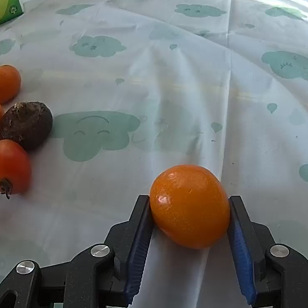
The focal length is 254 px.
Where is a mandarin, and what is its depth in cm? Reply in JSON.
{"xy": [190, 206], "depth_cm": 10.1}
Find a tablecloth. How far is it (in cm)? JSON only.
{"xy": [270, 105], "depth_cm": 17.7}
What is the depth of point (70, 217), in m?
0.12
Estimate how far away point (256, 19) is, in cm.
27.8
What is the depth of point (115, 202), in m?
0.13
